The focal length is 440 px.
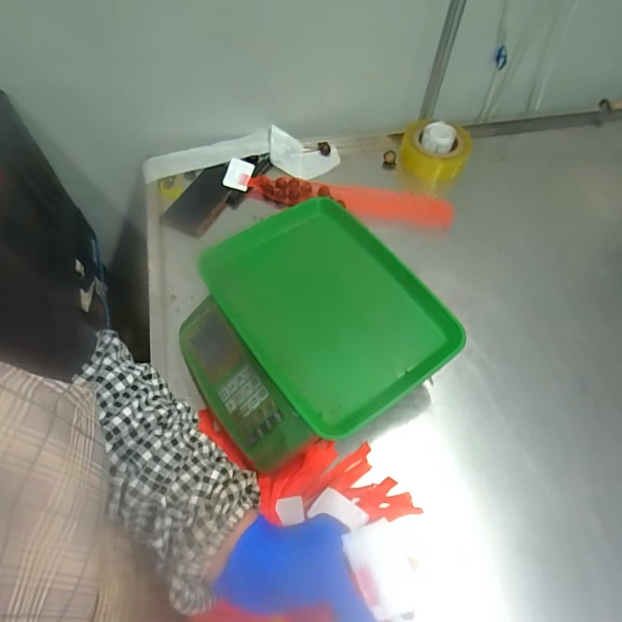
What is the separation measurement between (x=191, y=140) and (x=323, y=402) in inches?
26.32

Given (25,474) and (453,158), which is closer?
(25,474)

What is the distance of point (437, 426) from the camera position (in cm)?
57.7

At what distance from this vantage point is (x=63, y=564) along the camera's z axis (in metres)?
0.23

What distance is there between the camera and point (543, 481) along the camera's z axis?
550 mm

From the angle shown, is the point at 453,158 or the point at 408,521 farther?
the point at 453,158

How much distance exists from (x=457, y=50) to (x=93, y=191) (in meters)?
0.77

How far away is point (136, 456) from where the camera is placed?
1.088ft

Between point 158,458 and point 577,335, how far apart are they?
0.60m

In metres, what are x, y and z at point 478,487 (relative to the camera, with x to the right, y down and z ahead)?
(0.207, 0.217, 0.543)

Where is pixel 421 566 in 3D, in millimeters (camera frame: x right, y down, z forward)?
(122, 281, 490)

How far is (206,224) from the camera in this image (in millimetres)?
765

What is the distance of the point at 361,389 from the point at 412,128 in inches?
23.99

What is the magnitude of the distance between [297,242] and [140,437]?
33.7 cm

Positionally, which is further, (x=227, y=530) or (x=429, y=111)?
(x=429, y=111)

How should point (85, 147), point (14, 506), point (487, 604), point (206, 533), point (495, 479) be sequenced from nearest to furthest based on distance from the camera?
point (14, 506) → point (206, 533) → point (487, 604) → point (495, 479) → point (85, 147)

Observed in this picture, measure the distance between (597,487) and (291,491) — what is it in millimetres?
380

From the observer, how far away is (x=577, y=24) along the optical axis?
30.80 inches

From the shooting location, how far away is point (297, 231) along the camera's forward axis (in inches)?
24.06

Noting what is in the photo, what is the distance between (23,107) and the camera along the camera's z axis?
26.52 inches

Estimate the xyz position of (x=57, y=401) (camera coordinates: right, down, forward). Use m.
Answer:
(-0.137, 0.049, 0.240)

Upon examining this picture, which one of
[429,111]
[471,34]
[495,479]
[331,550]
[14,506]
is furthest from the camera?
[429,111]

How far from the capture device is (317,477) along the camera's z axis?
53.8 centimetres
